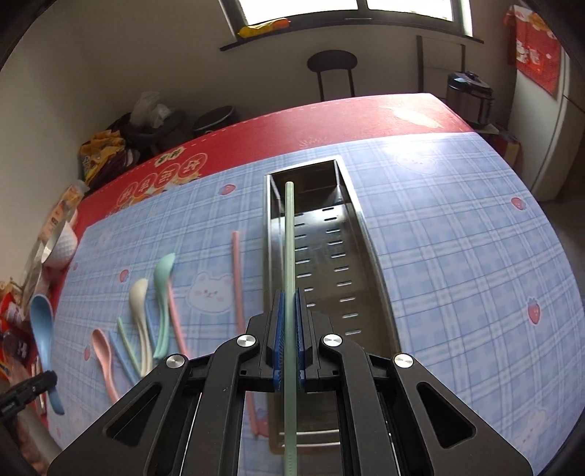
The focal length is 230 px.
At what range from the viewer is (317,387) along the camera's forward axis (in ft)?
0.21

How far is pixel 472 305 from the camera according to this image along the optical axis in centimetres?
15.6

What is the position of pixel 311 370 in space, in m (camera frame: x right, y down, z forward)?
(0.008, 0.043, 0.068)

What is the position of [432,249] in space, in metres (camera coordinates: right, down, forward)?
(0.149, 0.007, 0.201)

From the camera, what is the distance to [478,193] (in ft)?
0.71

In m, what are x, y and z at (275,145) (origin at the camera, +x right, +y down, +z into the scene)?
(-0.022, -0.175, 0.380)

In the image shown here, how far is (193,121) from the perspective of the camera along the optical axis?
108.1 cm

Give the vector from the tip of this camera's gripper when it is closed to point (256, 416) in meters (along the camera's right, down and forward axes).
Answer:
(-0.029, 0.115, 0.024)

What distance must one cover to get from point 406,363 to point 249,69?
4.128 feet

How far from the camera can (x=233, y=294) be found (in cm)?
23.2

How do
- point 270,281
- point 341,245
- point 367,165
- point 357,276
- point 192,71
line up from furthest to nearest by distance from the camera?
point 192,71, point 367,165, point 341,245, point 357,276, point 270,281

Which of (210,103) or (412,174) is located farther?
(210,103)

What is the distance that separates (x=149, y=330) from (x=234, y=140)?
1.294 feet

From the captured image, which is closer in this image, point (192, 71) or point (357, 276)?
point (357, 276)

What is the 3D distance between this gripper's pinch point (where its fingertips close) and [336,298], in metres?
0.08

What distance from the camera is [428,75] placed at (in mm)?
850

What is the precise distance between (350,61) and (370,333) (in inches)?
44.89

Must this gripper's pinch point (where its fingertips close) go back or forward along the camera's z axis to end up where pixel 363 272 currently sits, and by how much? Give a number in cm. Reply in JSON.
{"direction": "forward", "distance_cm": 7.8}

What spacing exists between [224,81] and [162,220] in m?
1.00

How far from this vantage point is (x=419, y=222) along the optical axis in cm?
22.2

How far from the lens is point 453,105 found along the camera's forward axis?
0.74 meters

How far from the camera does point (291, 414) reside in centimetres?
7.9

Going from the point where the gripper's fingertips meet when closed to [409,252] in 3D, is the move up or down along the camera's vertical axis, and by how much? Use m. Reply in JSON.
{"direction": "up", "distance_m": 0.027}

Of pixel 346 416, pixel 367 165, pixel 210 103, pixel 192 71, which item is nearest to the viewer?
pixel 346 416

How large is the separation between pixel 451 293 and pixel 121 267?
0.46 meters

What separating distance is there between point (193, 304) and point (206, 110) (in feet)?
3.90

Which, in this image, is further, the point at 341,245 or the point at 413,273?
the point at 341,245
